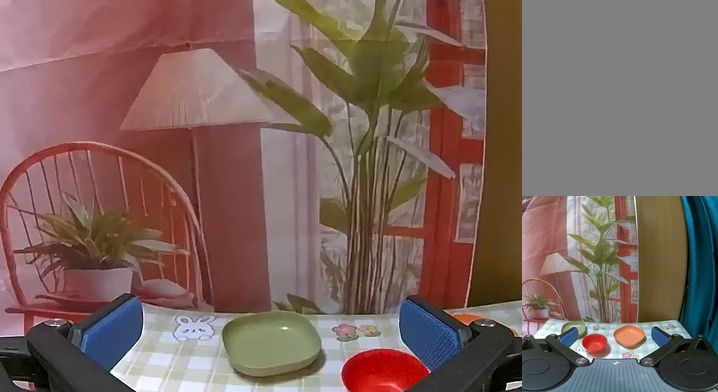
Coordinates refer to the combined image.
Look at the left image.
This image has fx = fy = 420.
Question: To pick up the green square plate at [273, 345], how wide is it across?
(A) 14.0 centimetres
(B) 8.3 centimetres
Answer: A

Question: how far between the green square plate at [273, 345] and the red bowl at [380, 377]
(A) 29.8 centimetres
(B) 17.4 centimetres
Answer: B

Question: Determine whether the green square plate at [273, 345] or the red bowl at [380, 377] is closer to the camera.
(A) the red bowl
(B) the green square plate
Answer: A

